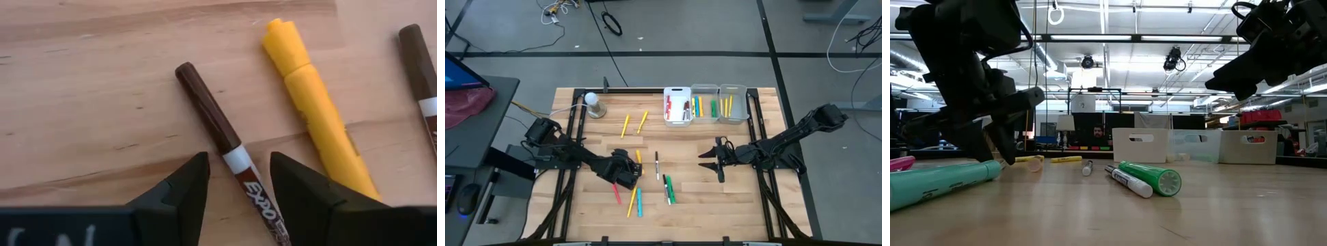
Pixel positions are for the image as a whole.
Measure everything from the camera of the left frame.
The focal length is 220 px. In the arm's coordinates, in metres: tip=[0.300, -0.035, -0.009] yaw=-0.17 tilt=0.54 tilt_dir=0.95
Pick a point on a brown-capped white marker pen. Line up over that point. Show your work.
Brown-capped white marker pen: at (229, 148)
Spot straight below the gripper: (240, 163)
Offset right in the picture ≈ -0.006 m
Offset up in the picture ≈ 0.008 m
Picture right, in the arm's axes = (cos(yaw), sin(yaw)) = (cos(-0.17), sin(-0.17)) = (0.986, -0.169)
Picture up, in the arm's axes = (-sin(yaw), cos(yaw)) = (0.169, 0.986)
Move = offset right * picture right + offset up * picture up = -0.006 * (0.986, -0.169) + 0.008 * (0.169, 0.986) = (-0.005, 0.009) m
Goal = tip + move = (0.300, -0.035) + (-0.005, 0.009) = (0.295, -0.026) m
Length of the move = sqrt((-0.005)^2 + 0.009^2) = 0.010 m
Lined up before the move (within 0.02 m)? 0.010 < 0.02, so yes
